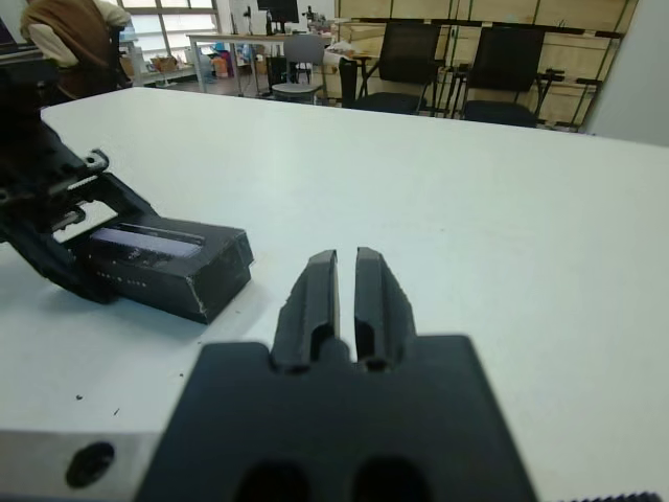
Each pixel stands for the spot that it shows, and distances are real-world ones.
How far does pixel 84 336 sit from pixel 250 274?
0.10m

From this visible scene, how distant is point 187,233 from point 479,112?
2351 mm

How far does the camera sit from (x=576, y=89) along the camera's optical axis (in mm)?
2177

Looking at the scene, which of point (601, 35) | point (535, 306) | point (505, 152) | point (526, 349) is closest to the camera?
point (526, 349)

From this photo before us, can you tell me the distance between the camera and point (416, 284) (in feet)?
0.75

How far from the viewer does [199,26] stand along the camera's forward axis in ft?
13.55

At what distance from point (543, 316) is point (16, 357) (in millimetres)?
320

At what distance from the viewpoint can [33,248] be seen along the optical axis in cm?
18.5

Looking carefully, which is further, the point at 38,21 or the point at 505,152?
the point at 38,21

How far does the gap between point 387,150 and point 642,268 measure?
1.126ft

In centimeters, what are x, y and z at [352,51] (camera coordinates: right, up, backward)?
(6.3, 174.9, -250.0)

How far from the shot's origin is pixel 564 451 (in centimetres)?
14.1

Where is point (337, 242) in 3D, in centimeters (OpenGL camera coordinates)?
(-0.7, 2.3, -27.0)

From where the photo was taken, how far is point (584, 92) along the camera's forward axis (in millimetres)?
2167

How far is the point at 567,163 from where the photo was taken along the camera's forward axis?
1.487ft

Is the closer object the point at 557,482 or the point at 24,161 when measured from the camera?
the point at 557,482

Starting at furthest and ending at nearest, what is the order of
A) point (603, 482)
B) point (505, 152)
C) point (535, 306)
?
point (505, 152), point (535, 306), point (603, 482)

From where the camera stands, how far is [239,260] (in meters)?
0.21

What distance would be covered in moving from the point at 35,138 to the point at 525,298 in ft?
1.16

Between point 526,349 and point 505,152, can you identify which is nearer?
point 526,349

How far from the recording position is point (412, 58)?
2.31 meters

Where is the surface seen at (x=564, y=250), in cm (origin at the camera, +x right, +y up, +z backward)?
(19.1, 1.5, -26.9)

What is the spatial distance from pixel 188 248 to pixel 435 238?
198mm
